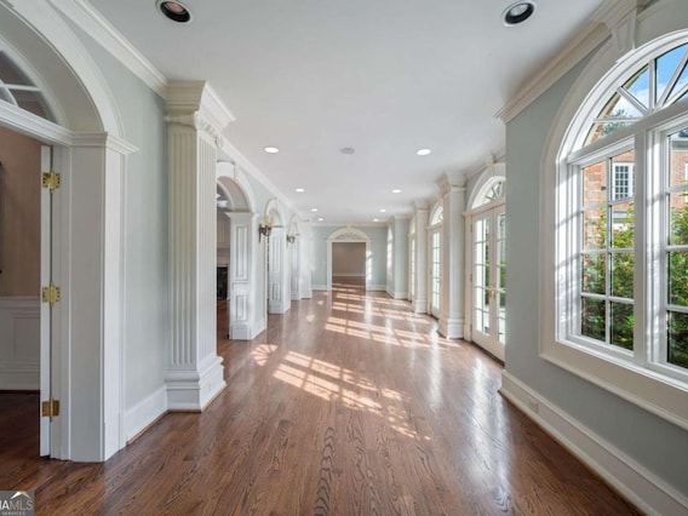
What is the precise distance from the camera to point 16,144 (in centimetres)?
317

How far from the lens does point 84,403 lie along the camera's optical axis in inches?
82.9

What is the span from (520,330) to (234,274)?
4.25m

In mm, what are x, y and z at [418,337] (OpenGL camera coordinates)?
(1298, -1382, -5611)

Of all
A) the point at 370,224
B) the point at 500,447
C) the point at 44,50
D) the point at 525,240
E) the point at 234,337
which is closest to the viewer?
the point at 44,50

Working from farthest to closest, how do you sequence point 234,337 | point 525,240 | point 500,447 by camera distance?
1. point 234,337
2. point 525,240
3. point 500,447

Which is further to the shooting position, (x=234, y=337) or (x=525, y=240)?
(x=234, y=337)

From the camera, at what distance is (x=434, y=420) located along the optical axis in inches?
105

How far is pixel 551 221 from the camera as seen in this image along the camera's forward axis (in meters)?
2.47

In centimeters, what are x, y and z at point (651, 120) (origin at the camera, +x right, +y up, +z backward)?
(171, 76, -178)

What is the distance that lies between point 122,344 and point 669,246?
3422mm

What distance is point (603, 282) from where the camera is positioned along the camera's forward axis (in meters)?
2.22

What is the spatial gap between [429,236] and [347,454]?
6.22 meters

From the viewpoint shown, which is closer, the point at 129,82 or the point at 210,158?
the point at 129,82

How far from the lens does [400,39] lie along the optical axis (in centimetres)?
211

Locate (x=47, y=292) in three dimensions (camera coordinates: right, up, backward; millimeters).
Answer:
(-1899, -222, -2087)

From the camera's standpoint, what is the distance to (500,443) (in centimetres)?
232

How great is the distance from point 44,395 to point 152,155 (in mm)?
1842

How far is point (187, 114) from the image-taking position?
9.10ft

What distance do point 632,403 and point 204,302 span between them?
314 cm

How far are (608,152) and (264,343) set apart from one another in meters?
4.75

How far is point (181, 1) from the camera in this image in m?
1.82

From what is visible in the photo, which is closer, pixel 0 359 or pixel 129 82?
pixel 129 82
